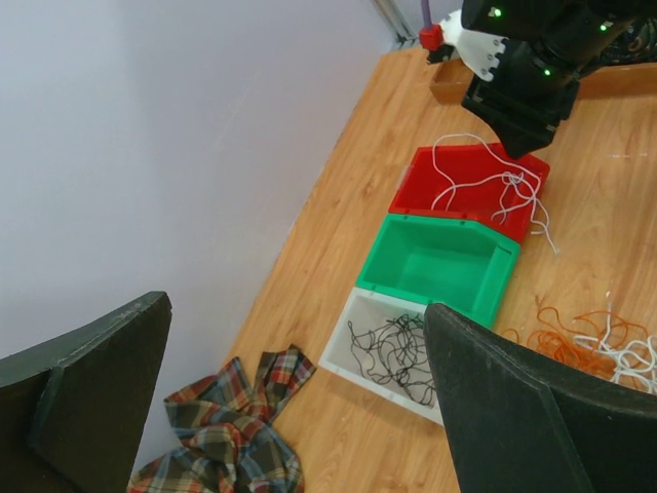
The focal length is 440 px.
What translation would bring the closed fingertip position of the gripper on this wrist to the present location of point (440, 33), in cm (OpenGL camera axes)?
(12.3, 23.3, -30.4)

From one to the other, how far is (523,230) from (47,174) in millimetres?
645

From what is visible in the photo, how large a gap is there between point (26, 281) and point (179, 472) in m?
0.37

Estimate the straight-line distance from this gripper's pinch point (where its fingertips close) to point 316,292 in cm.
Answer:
63.8

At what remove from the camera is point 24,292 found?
0.59 meters

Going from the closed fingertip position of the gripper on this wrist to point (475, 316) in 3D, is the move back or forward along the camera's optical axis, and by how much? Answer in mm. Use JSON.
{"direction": "forward", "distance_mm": 391}

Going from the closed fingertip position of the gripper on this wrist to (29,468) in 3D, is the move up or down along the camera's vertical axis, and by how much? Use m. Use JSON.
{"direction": "down", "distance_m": 0.017}

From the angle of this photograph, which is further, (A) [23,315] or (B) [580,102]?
(B) [580,102]

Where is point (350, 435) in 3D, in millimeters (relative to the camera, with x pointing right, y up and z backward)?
(30, -261, -609)

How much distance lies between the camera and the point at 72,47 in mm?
592

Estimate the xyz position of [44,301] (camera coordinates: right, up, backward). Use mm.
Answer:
(-411, -80, -609)

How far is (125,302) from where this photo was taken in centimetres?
69.3

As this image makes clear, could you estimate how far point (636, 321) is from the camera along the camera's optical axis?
19.06 inches

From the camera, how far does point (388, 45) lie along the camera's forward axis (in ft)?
3.42

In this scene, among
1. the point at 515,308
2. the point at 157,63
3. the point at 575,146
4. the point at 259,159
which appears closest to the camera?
the point at 515,308

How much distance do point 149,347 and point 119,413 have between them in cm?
2.4

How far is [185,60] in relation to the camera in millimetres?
709

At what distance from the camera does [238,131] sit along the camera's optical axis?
0.80 m

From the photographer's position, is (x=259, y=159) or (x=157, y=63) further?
(x=259, y=159)

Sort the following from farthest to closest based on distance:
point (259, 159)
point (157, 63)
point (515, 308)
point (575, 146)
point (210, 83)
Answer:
1. point (259, 159)
2. point (210, 83)
3. point (157, 63)
4. point (575, 146)
5. point (515, 308)

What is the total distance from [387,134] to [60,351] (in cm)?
84.4

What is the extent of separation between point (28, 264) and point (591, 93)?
0.82m

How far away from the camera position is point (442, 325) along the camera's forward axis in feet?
0.42

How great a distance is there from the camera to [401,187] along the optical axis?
67.2cm

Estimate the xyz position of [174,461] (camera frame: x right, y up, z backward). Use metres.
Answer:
(-0.252, -0.350, -0.697)

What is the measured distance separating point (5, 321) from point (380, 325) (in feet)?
1.72
